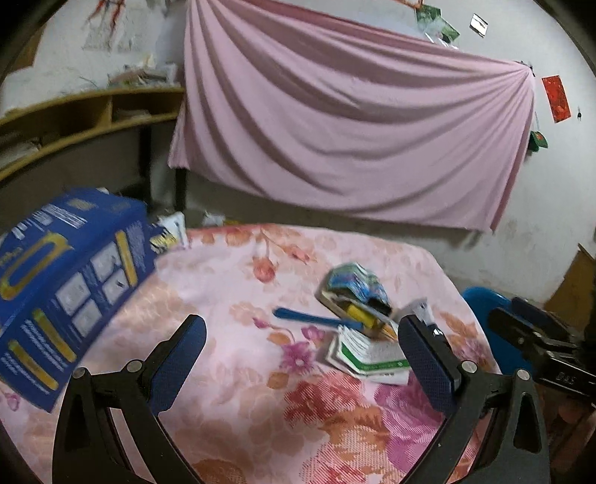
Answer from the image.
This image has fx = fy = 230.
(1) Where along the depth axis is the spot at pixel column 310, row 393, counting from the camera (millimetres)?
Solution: 128 mm.
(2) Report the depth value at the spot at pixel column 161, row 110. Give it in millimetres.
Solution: Maybe 799 mm.
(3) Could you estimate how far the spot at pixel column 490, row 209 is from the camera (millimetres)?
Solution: Roughly 910 mm from the viewpoint.
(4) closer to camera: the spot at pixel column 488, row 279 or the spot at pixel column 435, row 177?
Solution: That would be the spot at pixel column 435, row 177.
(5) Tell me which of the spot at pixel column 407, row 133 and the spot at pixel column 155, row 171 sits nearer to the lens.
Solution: The spot at pixel column 407, row 133, by the look of it.
